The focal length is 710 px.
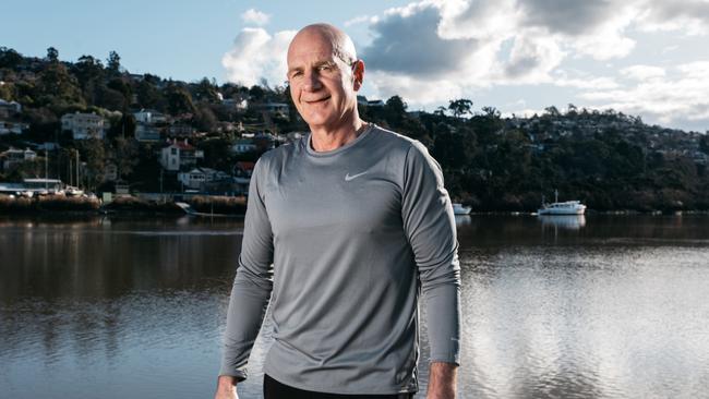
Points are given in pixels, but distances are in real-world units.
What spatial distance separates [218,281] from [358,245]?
16807mm

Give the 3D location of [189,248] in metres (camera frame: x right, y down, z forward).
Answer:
(-6.36, 1.87, 27.41)

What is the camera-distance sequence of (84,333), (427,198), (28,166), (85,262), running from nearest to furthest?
(427,198) < (84,333) < (85,262) < (28,166)

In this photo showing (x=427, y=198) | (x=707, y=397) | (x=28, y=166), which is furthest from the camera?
(x=28, y=166)

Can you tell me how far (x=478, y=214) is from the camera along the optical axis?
72.9 m

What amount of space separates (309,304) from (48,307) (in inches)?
533

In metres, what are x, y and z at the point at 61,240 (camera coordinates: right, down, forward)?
(-12.54, 1.75, 30.50)

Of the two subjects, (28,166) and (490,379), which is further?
(28,166)

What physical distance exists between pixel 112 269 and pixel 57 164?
52013 mm

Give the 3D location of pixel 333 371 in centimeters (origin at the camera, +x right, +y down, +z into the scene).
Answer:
(-5, 41, 169)

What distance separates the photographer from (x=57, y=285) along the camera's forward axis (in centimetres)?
1717

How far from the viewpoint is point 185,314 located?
1329 cm

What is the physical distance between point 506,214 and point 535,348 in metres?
65.4

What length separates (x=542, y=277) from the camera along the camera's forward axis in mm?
20453

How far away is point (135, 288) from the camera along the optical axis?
1691 cm

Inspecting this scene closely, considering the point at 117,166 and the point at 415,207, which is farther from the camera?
the point at 117,166

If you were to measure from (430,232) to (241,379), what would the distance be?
0.68 metres

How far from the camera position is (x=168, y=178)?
228 feet

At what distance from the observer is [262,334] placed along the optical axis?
10.9 metres

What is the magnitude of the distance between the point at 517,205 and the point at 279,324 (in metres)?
78.5

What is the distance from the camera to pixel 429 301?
1.69 meters

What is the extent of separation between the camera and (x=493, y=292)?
56.0ft
